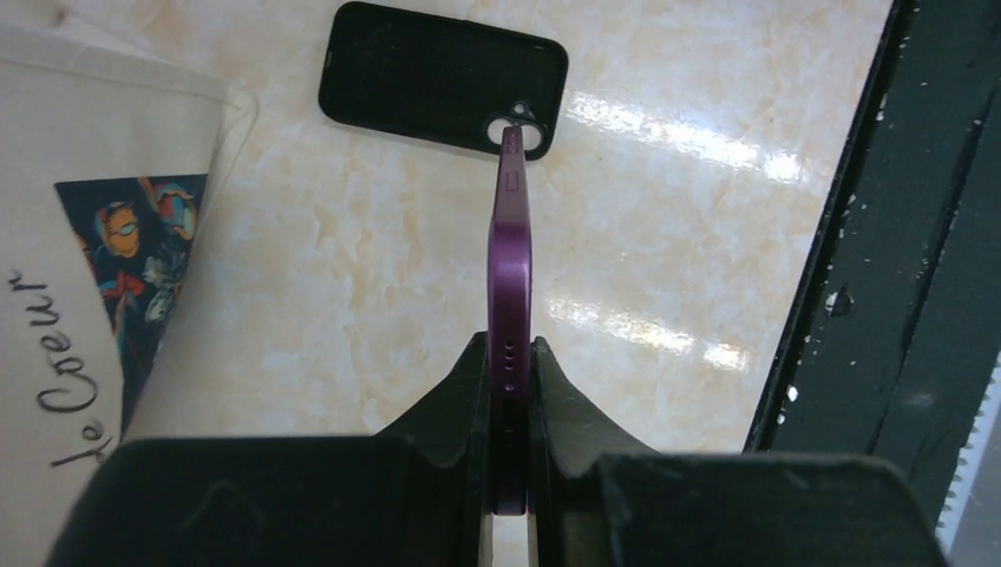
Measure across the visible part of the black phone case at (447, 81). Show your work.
Actual size ≈ 15.3 cm
Edge pixels: (326, 57), (558, 103)
Size in pixels = sqrt((558 - 326)^2 + (103 - 57)^2) = 237 px
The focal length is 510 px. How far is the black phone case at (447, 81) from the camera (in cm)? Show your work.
Distance = focal length * actual size / size in pixels = 510 * 15.3 / 237 = 32.9 cm
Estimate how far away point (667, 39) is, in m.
0.325
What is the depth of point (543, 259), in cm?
33.0
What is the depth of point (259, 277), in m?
0.334
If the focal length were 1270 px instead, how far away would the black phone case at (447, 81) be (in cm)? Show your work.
Distance = focal length * actual size / size in pixels = 1270 * 15.3 / 237 = 82.0 cm
